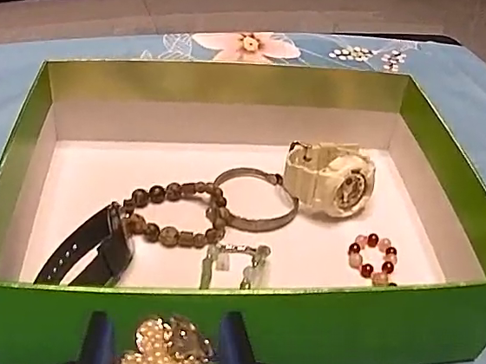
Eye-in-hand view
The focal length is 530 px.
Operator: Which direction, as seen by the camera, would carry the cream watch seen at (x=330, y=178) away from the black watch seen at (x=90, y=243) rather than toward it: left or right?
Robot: Right.
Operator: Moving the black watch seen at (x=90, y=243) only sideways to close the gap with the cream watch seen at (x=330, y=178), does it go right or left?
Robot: Right.
